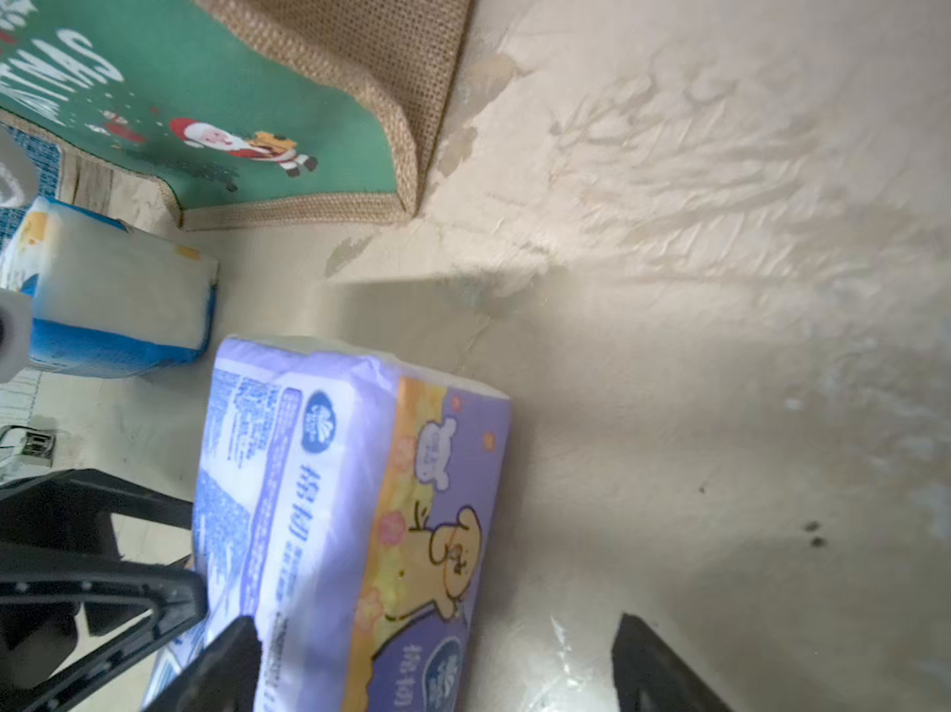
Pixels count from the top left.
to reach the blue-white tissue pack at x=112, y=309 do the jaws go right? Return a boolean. False
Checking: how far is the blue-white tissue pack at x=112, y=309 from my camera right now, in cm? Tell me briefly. Roughly 24.2 centimetres.
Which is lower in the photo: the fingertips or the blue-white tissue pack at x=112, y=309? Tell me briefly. In the photo, the fingertips appear lower than the blue-white tissue pack at x=112, y=309.
